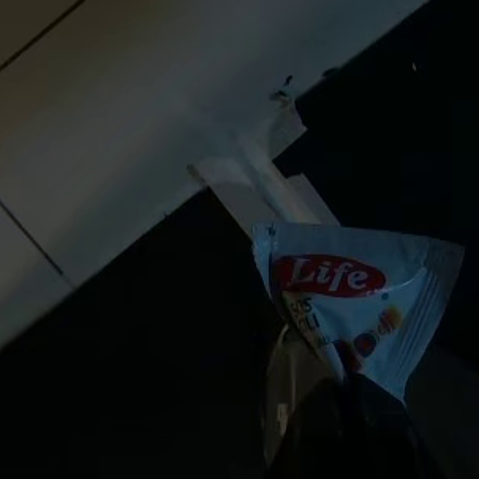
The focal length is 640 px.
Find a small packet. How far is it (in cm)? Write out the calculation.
Location: (351, 305)
Endpoints: (255, 258), (438, 326)
Apparent size = √((438 − 255)² + (326 − 258)²) = 195 px
Physical size ≈ 3.9 cm
Distance = focal length × physical size ÷ apparent size = 640 × 3.9 ÷ 195 = 12.8 cm
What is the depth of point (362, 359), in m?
0.12
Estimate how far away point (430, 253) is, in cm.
13.5
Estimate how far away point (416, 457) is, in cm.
8.2
